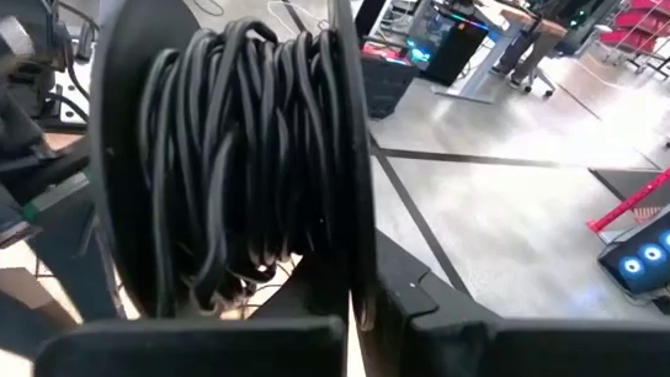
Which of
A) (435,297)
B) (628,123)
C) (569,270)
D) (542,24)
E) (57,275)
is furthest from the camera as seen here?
(628,123)

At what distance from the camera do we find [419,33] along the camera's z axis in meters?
3.30

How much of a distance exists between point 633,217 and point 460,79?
1562mm

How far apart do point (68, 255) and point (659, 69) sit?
6.11 meters

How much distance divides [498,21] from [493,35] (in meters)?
0.16

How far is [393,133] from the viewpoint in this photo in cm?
241.9

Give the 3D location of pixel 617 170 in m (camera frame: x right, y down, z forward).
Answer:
(2.348, -0.154, 3.432)

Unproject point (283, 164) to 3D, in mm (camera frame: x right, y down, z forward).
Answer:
(-11, -5, 86)

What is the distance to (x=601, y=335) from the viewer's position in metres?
0.04

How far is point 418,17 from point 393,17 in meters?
0.28

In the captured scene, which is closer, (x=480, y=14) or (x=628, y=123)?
(x=480, y=14)

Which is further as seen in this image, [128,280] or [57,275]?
[57,275]

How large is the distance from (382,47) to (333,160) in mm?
2324

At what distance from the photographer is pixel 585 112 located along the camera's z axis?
13.769 feet

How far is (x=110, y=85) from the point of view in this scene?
0.08 metres

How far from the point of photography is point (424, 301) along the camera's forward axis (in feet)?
0.21

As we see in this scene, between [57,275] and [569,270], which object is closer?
[57,275]

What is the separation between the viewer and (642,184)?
340.7 cm

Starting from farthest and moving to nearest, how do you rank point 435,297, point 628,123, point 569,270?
point 628,123
point 569,270
point 435,297

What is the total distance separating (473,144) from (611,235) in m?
0.99

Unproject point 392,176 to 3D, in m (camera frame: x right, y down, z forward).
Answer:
(0.296, -0.064, 2.109)

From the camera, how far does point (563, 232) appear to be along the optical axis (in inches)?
94.89

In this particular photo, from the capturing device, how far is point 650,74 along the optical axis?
4852 millimetres
